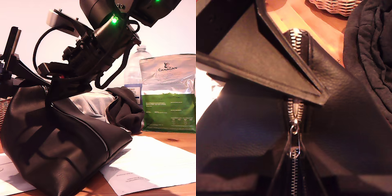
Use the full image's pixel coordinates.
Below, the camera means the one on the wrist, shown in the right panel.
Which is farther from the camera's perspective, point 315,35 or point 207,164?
point 315,35

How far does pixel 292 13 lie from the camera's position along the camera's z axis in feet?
1.397

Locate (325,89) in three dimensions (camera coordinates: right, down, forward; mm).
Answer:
(19, -5, 111)

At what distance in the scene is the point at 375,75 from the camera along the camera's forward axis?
0.302 meters

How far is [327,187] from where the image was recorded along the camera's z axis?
2.56 inches

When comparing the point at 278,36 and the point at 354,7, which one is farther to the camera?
the point at 354,7

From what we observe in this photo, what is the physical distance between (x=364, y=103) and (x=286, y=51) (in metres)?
0.058

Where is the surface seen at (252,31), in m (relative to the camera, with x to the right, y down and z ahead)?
(-0.023, -0.037, 0.104)

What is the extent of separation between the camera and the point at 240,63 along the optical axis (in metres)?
0.101

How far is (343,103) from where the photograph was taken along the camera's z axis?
112 mm

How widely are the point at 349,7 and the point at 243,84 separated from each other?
35.3cm

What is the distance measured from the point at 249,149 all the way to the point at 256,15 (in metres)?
0.078

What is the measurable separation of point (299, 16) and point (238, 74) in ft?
1.217

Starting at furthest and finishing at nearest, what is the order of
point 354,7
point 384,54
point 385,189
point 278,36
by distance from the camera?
point 354,7 → point 384,54 → point 278,36 → point 385,189

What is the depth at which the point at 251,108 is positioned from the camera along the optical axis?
0.114 m

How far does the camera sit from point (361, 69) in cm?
31.3

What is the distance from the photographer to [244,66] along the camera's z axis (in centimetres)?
10.1
